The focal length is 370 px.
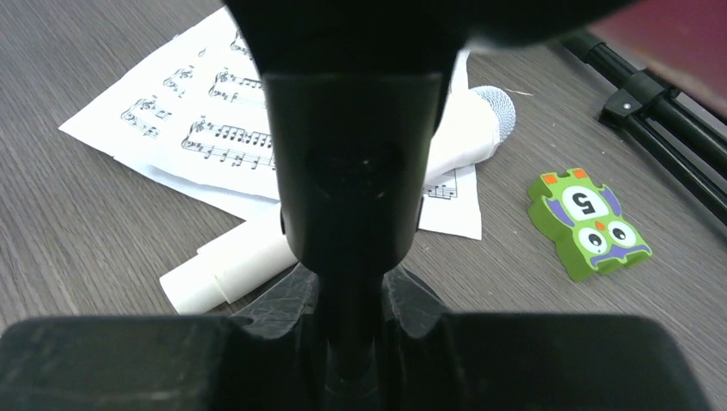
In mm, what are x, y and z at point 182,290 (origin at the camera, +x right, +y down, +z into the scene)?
(-78, 35, 162)

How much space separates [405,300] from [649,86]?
0.31m

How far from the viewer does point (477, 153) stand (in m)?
0.23

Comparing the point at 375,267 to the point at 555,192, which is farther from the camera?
the point at 555,192

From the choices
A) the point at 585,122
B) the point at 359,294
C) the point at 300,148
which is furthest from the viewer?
the point at 585,122

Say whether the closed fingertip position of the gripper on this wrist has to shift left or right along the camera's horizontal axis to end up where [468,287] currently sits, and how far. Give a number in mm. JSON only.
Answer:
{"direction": "right", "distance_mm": 65}

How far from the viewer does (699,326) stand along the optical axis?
21.6cm

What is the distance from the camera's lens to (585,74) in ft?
1.13

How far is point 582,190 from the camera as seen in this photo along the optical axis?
0.782 feet

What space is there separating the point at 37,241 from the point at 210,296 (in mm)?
106

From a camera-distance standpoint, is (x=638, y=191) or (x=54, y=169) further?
(x=638, y=191)

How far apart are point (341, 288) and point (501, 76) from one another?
301 millimetres

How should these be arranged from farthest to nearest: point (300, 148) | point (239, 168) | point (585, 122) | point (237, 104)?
1. point (585, 122)
2. point (237, 104)
3. point (239, 168)
4. point (300, 148)

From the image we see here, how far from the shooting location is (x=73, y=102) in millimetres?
245

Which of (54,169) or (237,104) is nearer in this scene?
(54,169)

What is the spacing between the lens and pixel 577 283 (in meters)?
0.22

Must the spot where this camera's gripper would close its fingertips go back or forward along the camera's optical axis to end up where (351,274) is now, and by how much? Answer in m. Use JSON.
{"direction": "back", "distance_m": 0.067}

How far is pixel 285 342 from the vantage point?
70mm

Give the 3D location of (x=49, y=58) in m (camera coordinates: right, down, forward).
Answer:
(-0.223, -0.109, 0.264)

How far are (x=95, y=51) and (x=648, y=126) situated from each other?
1.390 feet

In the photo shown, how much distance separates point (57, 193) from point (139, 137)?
0.178 ft

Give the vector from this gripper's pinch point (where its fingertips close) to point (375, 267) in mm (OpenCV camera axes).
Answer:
(7, -5, -68)

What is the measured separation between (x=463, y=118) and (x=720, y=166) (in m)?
0.19

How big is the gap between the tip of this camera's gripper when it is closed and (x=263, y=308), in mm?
69

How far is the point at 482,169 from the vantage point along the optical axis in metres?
0.26

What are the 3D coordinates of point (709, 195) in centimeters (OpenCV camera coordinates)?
(23.9, -1.0, 25.1)

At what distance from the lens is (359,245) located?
0.08m
